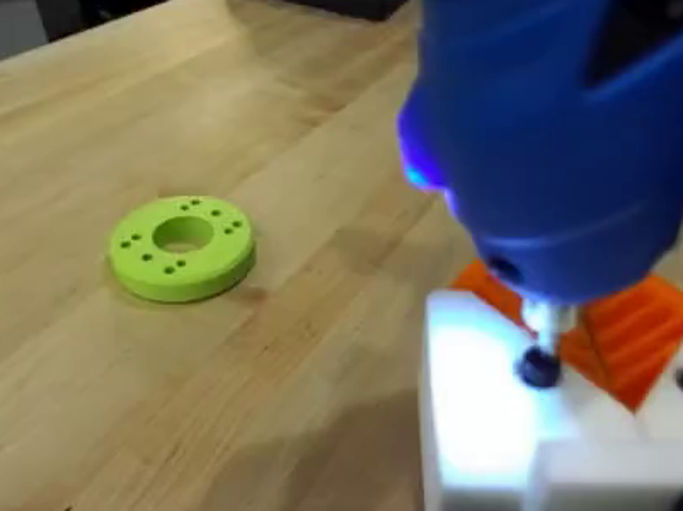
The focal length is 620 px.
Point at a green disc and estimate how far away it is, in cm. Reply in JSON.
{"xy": [183, 247], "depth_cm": 41.4}
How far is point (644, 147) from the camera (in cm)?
10.1
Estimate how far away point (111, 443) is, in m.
0.306
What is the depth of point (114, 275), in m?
0.396
